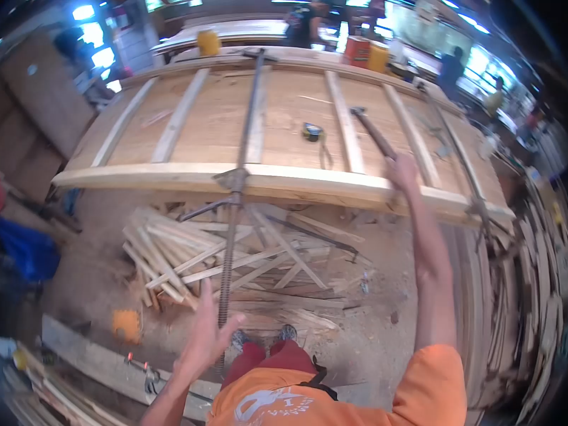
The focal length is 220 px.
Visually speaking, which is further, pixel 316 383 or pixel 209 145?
pixel 209 145

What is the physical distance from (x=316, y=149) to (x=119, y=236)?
1.836m

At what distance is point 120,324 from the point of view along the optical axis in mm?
1240

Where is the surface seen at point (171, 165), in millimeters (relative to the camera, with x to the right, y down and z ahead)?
(-300, -131, 522)

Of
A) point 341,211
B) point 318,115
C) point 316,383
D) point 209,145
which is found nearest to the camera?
point 316,383

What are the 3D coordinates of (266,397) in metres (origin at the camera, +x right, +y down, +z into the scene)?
(-0.025, 0.349, 0.303)

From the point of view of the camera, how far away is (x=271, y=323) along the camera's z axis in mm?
1350

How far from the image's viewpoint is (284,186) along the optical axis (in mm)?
563

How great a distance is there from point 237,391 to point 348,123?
2.777 feet

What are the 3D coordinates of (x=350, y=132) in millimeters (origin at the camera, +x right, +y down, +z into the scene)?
(212, -255, 640)

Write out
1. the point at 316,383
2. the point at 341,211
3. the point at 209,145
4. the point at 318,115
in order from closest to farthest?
the point at 316,383
the point at 209,145
the point at 318,115
the point at 341,211

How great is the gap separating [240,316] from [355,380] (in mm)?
1478

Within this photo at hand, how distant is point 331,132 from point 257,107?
257mm

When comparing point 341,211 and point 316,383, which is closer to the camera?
point 316,383

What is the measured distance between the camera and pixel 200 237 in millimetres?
1416

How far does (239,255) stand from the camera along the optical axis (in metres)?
1.486

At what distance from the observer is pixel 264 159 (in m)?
0.614

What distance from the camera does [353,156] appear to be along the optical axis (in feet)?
1.966

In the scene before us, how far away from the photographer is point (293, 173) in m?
0.548

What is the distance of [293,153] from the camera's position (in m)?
0.640

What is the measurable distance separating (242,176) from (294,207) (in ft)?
4.063

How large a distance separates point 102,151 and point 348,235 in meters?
1.576
